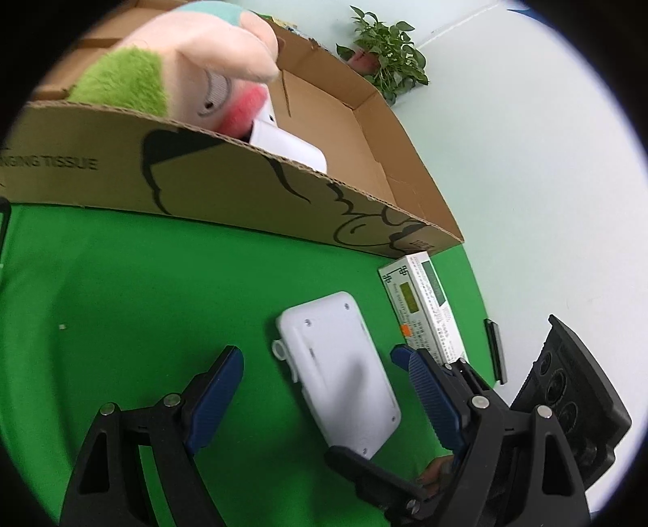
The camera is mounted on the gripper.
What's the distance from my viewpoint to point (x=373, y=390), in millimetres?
145 mm

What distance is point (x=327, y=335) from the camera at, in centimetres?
14.0 cm

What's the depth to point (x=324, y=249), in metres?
0.202 m

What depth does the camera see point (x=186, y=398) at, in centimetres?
7.0 cm

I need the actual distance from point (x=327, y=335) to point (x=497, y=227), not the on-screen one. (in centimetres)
69.3 cm

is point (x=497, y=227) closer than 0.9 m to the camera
yes

